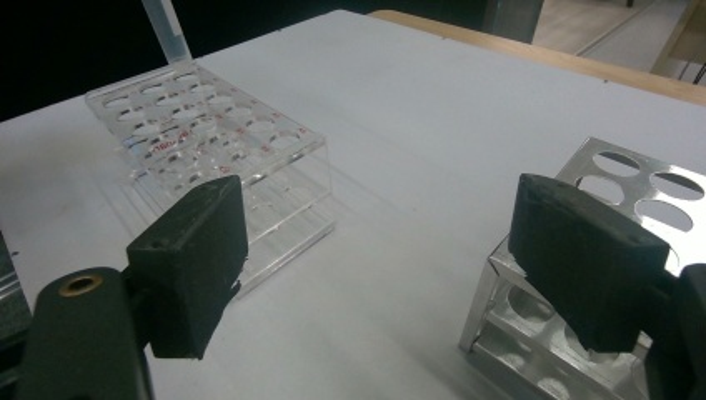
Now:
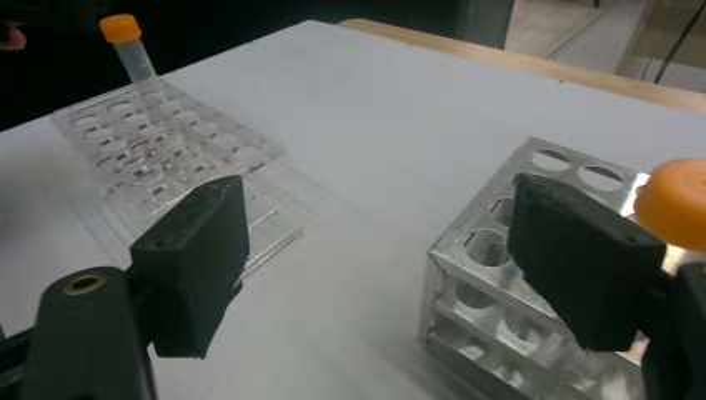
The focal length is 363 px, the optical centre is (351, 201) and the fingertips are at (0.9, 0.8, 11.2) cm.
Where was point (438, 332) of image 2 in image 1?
[485, 343]
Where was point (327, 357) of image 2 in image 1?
[361, 361]
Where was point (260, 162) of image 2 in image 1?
[299, 153]
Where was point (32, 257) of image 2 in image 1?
[60, 239]
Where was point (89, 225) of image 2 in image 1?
[117, 210]
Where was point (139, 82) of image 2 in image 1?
[173, 65]
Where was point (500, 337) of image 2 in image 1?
[554, 350]
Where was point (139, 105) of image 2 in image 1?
[172, 89]
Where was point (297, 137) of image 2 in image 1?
[330, 129]
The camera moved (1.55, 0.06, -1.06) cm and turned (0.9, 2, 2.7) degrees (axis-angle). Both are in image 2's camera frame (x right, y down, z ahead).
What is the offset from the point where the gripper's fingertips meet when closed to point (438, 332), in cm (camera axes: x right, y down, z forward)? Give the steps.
Match in image 1: (485, 343)
Lens distortion: small
Without the rotation = (485, 343) rotated by (-0.9, -2, -2.7) degrees = (478, 342)
Shift in x = 478 - 438 = 40 px
Pixels from centre = 478 - 351 = 127 px
Depth = (focal length * move right - pixels from centre * move ahead) / shift = (363 * 1.55 - 127 * (-1.06)) / 40 = (562.65 - (-134.62)) / 40 = 697.27 / 40 = 17.4 cm
Right of the camera = (x - centre x) * depth / focal length = (438 - 351) * 17.4 / 363 = 4.2 cm
Down from the camera = (y - centre y) * depth / focal length = (332 - 201) * 17.4 / 363 = 6.3 cm
Offset = (right, down, depth) - fingertips = (4.2, 6.3, 17.4) - (0.9, 0.8, 11.2) = (3.3, 5.5, 6.2) cm
Between the fingers? no
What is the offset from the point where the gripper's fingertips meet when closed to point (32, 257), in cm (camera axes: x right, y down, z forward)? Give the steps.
Match in image 1: (60, 239)
Lens distortion: small
Without the rotation = (60, 239) rotated by (-0.9, -2, -2.7) degrees = (40, 260)
Shift in x = 40 - 32 = 8 px, too small to triangulate
Depth by eye ≈ 24.5 cm
Right of the camera ≈ -21.8 cm
Down from the camera ≈ 3.9 cm
Offset = (right, down, depth) - fingertips = (-21.8, 3.9, 24.5) - (0.9, 0.8, 11.2) = (-22.7, 3.1, 13.3) cm
Between the fingers? no
